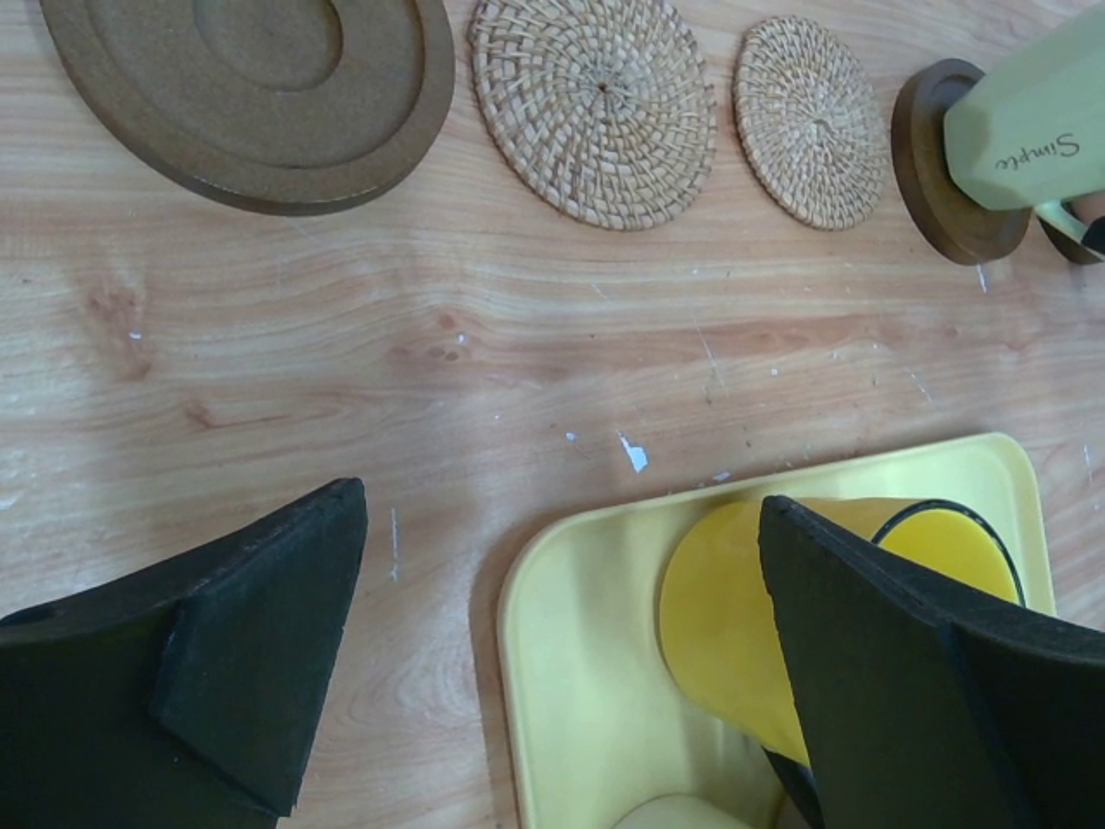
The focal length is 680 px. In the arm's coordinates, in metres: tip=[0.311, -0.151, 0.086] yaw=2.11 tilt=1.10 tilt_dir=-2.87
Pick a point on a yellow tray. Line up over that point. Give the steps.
Yellow tray: pixel (608, 738)
Spot straight below the gripper: (452, 510)
Error right in the picture ≈ 0.060 m
Error up in the picture ≈ -0.077 m
Picture right, in the arm's axes = (cos(yaw), sin(yaw)) = (cos(2.11), sin(2.11)) = (-0.513, 0.858)
Picture up, in the arm's axes = (-sin(yaw), cos(yaw)) = (-0.858, -0.513)
Move = error right * picture right + error up * picture up = 0.060 * (-0.513, 0.858) + (-0.077) * (-0.858, -0.513) = (0.035, 0.091) m
Goal = tip + move = (0.311, -0.151) + (0.035, 0.091) = (0.346, -0.060) m
Distance to move = sqrt(0.035^2 + 0.091^2) = 0.097 m
Lined up to begin with (within 0.02 m)? 0.097 >= 0.02, so no
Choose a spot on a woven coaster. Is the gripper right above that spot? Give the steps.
Woven coaster: pixel (596, 99)
Spot straight below the gripper: (452, 510)
Error right in the picture ≈ 0.042 m
Error up in the picture ≈ 0.152 m
Picture right, in the arm's axes = (cos(yaw), sin(yaw)) = (cos(2.11), sin(2.11)) = (-0.513, 0.858)
Picture up, in the arm's axes = (-sin(yaw), cos(yaw)) = (-0.858, -0.513)
Move = error right * picture right + error up * picture up = 0.042 * (-0.513, 0.858) + 0.152 * (-0.858, -0.513) = (-0.152, -0.042) m
Goal = tip + move = (0.311, -0.151) + (-0.152, -0.042) = (0.159, -0.193) m
Distance to move = sqrt((-0.152)^2 + (-0.042)^2) = 0.158 m
Lined up (within 0.02 m)? 0.158 >= 0.02, so no
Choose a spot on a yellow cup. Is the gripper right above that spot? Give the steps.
Yellow cup: pixel (719, 639)
Spot straight below the gripper: (452, 510)
Error right in the picture ≈ 0.078 m
Error up in the picture ≈ -0.039 m
Picture right, in the arm's axes = (cos(yaw), sin(yaw)) = (cos(2.11), sin(2.11)) = (-0.513, 0.858)
Picture up, in the arm's axes = (-sin(yaw), cos(yaw)) = (-0.858, -0.513)
Move = error right * picture right + error up * picture up = 0.078 * (-0.513, 0.858) + (-0.039) * (-0.858, -0.513) = (-0.007, 0.087) m
Goal = tip + move = (0.311, -0.151) + (-0.007, 0.087) = (0.304, -0.064) m
Distance to move = sqrt((-0.007)^2 + 0.087^2) = 0.087 m
Lined up (within 0.02 m)? 0.087 >= 0.02, so no
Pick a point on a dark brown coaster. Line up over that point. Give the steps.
Dark brown coaster: pixel (294, 107)
Spot straight below the gripper: (452, 510)
Error right in the picture ≈ -0.061 m
Error up in the picture ≈ 0.113 m
Picture right, in the arm's axes = (cos(yaw), sin(yaw)) = (cos(2.11), sin(2.11)) = (-0.513, 0.858)
Picture up, in the arm's axes = (-sin(yaw), cos(yaw)) = (-0.858, -0.513)
Move = error right * picture right + error up * picture up = -0.061 * (-0.513, 0.858) + 0.113 * (-0.858, -0.513) = (-0.066, -0.110) m
Goal = tip + move = (0.311, -0.151) + (-0.066, -0.110) = (0.245, -0.261) m
Distance to move = sqrt((-0.066)^2 + (-0.110)^2) = 0.128 m
Lined up to begin with (within 0.02 m)? 0.128 >= 0.02, so no
